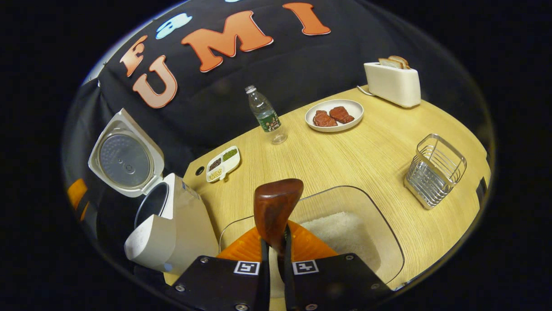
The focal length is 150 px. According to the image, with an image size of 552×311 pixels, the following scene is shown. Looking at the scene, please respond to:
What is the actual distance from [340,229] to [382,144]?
247mm

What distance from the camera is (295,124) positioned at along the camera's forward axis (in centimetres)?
54.2

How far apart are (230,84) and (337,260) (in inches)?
28.52

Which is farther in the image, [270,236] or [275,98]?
[275,98]

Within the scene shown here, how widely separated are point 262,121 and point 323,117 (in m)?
0.206

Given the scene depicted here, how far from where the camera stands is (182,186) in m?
0.288

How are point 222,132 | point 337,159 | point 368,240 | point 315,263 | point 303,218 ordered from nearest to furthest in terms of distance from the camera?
point 315,263 < point 368,240 < point 303,218 < point 337,159 < point 222,132

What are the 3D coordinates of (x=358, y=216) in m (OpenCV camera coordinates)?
(0.141, 0.116, 0.198)

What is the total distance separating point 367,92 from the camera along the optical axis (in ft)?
1.631

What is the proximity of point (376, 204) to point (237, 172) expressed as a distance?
0.397 m

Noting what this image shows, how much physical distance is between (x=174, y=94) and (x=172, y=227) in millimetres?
709

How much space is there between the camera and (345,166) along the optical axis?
295mm

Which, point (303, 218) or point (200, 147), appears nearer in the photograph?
point (303, 218)

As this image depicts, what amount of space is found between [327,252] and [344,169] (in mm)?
245

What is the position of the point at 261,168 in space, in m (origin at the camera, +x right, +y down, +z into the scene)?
(-0.042, 0.044, 0.419)

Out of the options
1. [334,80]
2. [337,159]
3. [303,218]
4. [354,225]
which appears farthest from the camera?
[334,80]

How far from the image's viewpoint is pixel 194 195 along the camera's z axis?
12.51 inches

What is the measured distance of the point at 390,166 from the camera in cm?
23.7

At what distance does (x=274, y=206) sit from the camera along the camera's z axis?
0.264ft

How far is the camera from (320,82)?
609mm

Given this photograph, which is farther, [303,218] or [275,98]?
[275,98]

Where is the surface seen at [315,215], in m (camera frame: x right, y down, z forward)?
(0.073, 0.123, 0.238)

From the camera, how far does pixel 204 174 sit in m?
0.556
